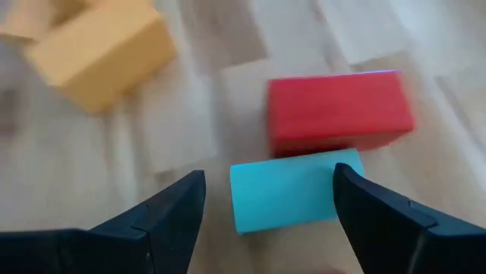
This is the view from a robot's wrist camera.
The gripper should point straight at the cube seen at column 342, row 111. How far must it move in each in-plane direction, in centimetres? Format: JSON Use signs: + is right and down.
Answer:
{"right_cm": 2.5, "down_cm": -3.2}
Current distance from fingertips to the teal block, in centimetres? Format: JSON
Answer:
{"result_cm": 1.0}
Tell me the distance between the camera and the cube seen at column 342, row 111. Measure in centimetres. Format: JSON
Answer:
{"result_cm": 9.4}
